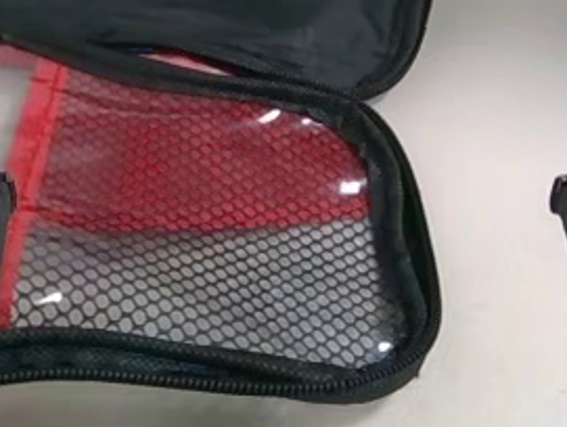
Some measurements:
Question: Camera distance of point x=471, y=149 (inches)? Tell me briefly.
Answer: The range from the camera to point x=471, y=149 is 11.5 inches.

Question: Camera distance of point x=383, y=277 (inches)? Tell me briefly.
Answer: The range from the camera to point x=383, y=277 is 9.5 inches.

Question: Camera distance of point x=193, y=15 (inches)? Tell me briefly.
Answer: The range from the camera to point x=193, y=15 is 12.5 inches.

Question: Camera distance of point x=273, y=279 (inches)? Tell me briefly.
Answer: The range from the camera to point x=273, y=279 is 9.4 inches.

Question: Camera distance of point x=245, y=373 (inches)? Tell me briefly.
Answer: The range from the camera to point x=245, y=373 is 8.1 inches.

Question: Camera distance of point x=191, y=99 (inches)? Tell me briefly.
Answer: The range from the camera to point x=191, y=99 is 11.0 inches.

